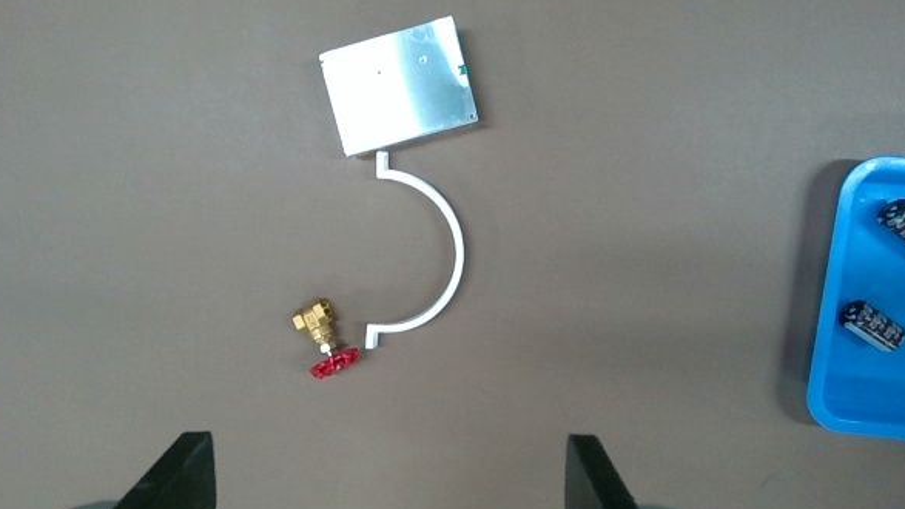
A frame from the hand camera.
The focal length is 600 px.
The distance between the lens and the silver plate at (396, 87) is 557 mm.
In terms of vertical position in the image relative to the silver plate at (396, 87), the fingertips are further down.
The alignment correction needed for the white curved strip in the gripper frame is 31 mm left and 91 mm up.
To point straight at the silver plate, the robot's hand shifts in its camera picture up.
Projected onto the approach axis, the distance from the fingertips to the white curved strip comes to 429 mm.
